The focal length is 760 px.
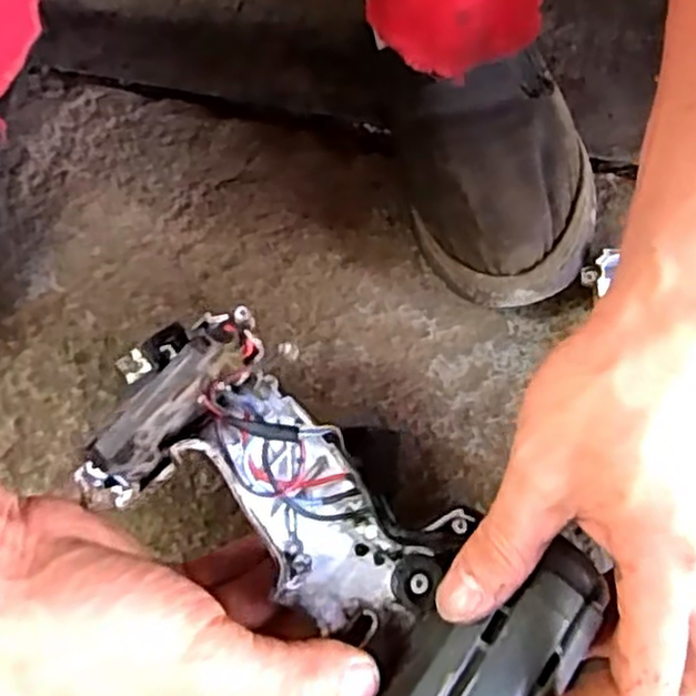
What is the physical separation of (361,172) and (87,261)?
0.515ft

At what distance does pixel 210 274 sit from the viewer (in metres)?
0.44

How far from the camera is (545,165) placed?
38.8 cm

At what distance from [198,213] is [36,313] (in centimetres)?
9.5

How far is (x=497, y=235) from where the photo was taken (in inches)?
14.56

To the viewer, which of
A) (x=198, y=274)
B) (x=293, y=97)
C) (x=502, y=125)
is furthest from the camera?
(x=293, y=97)

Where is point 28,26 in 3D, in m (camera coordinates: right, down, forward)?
(-0.141, -0.148, 0.366)

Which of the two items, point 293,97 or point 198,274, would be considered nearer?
point 198,274

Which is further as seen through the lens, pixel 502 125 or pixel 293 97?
pixel 293 97

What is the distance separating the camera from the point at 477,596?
0.919 ft

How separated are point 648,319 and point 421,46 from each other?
149mm

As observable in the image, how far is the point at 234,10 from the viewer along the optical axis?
52.5cm

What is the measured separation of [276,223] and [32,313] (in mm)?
130

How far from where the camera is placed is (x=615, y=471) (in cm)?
24.1

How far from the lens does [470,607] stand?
282 millimetres

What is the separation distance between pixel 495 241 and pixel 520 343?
0.06 meters

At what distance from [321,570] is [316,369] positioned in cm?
11.4

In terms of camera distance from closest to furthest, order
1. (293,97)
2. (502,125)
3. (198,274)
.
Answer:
(502,125) → (198,274) → (293,97)

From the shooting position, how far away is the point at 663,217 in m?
0.24

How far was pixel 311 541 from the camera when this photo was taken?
0.33 metres

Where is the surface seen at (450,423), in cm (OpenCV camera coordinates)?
(5.4, 3.6, 39.1)

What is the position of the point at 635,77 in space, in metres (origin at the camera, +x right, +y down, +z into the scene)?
(0.189, -0.180, 0.458)
